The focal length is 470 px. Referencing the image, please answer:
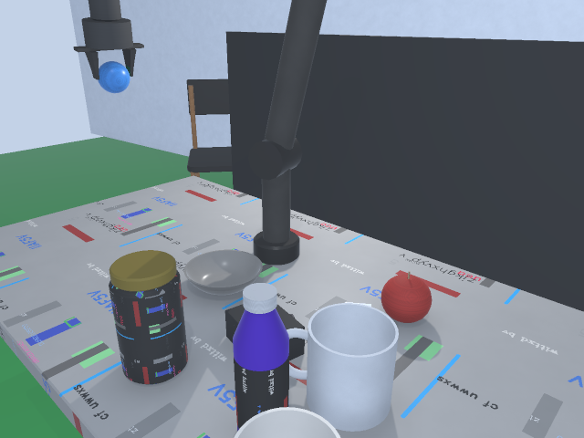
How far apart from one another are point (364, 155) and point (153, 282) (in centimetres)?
65.5

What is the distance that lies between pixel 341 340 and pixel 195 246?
15.90 inches

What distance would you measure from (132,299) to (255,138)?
32.61 inches

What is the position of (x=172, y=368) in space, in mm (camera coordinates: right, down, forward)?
(-134, 168, 529)

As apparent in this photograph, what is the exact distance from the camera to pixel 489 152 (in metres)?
0.84

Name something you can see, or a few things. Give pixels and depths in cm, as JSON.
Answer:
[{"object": "bowl", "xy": [223, 271], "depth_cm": 76.0}, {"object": "ball", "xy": [113, 77], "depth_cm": 83.6}, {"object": "mug", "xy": [345, 377], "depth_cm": 44.7}, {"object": "jar", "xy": [149, 316], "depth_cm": 49.0}]

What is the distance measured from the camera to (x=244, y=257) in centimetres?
76.4

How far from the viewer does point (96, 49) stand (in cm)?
81.3

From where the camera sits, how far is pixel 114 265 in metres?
0.50

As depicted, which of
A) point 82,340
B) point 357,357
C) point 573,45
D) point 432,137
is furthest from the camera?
point 432,137

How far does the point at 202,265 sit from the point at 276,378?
362 millimetres

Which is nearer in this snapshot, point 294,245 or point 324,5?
point 324,5

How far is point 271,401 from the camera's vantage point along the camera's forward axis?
427mm

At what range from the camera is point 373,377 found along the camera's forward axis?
0.45 meters

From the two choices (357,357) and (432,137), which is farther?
(432,137)

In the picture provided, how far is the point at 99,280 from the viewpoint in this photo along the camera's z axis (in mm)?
742

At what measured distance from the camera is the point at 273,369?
0.41m

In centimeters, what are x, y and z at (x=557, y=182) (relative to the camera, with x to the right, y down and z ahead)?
(44.1, -6.1, 77.7)
